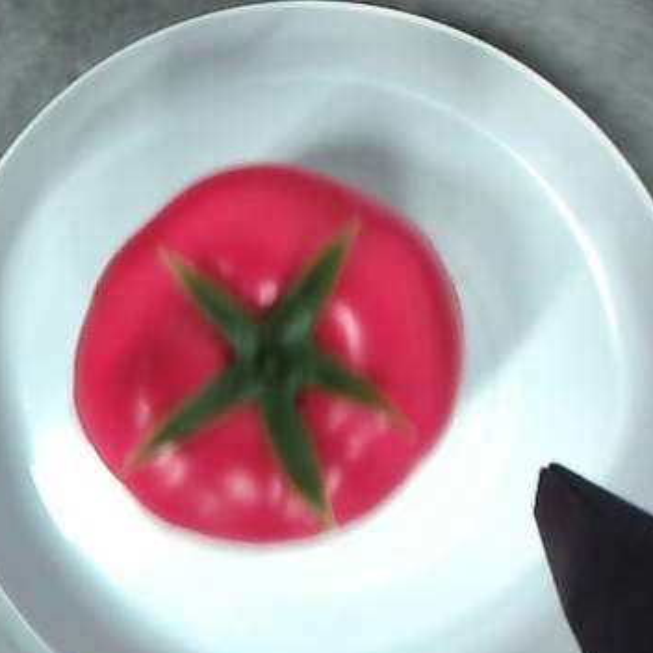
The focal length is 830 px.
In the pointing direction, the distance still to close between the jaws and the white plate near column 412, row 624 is 6.5 centimeters.
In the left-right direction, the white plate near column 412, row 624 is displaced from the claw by 4.6 centimeters right.
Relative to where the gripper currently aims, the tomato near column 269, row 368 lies 0.7 centimeters right and 0.1 centimeters up.
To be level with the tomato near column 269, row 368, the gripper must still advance 3.9 centimeters.
